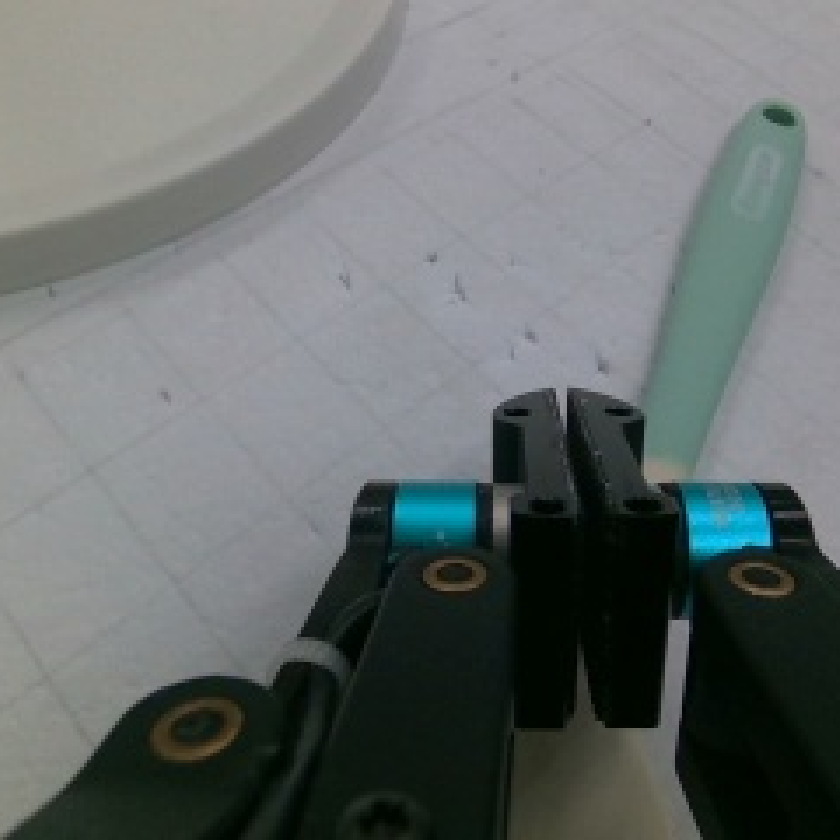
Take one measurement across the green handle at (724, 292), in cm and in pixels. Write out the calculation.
Real size ≈ 1.7 cm
Endpoints: (676, 274), (758, 305)
Apparent size = √((758 − 676)² + (305 − 274)²) = 88 px
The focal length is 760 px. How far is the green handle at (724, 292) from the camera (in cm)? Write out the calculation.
Depth = focal length × real size / apparent size = 760 × 1.7 / 88 = 14.7 cm
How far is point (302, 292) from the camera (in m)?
0.139
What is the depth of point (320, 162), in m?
0.158
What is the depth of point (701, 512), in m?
0.082
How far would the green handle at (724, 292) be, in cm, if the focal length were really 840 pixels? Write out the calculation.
Depth = focal length × real size / apparent size = 840 × 1.7 / 88 = 16.2 cm
